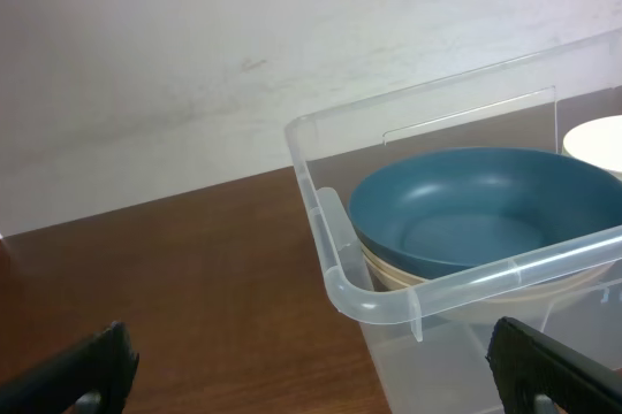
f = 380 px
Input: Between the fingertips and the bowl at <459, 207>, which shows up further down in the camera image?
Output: The fingertips.
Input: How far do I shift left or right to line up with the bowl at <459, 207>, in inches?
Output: 5.6 in to the right.
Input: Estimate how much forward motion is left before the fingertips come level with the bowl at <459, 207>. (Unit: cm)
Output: 26.2 cm.
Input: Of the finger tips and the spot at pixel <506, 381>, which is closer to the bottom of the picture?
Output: The spot at pixel <506, 381>.
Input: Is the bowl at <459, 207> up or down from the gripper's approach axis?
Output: Down.
